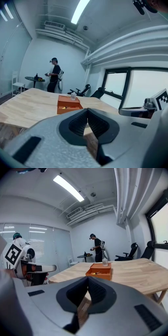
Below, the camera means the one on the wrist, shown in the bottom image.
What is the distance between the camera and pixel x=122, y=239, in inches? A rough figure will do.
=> 71 inches
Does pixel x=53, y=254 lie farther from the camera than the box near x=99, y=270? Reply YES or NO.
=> YES
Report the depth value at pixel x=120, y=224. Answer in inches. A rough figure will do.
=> 69 inches
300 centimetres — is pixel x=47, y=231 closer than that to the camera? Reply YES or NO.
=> YES
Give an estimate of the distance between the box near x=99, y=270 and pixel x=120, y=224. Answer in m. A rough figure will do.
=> 2.42 metres
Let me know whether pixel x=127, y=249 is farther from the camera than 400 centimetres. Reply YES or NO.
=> NO
